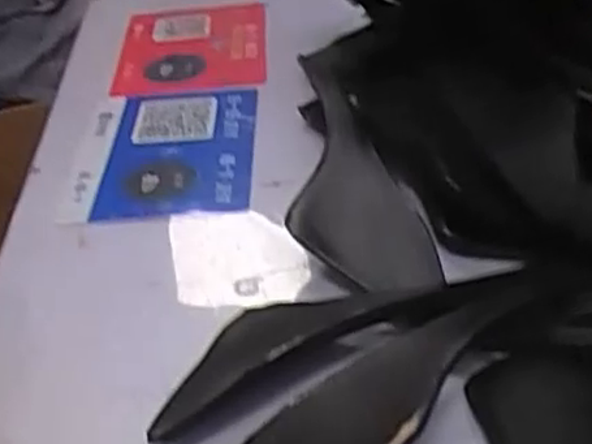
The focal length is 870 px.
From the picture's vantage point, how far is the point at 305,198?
0.466 meters

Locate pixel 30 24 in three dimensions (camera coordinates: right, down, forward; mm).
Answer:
(-411, -306, 1338)

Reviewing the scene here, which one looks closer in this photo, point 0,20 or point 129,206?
point 129,206

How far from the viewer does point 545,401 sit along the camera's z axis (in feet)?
1.225

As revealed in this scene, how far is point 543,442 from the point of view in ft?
1.182

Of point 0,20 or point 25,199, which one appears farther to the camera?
point 0,20

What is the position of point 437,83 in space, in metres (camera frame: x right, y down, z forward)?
(0.088, -0.085, 0.541)

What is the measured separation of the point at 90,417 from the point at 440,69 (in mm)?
289

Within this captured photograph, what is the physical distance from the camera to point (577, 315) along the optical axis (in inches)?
15.46

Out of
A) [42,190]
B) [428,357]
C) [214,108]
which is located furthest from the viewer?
[214,108]

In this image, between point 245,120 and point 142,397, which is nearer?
point 142,397

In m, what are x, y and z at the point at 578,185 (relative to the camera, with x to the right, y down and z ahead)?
(0.144, -0.019, 0.448)

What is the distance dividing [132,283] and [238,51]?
310 millimetres

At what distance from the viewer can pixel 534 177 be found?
454 mm

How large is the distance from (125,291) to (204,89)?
0.750ft

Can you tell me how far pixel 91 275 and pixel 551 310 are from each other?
0.822 ft

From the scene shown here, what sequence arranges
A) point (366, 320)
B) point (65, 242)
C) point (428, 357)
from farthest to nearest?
point (65, 242) > point (366, 320) > point (428, 357)

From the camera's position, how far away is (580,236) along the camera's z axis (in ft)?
1.421

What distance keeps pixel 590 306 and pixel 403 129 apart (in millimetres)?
222

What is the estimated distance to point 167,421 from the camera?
0.377 meters

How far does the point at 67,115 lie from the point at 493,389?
0.380 metres

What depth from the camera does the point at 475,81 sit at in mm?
533

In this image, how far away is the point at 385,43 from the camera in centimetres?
52.1
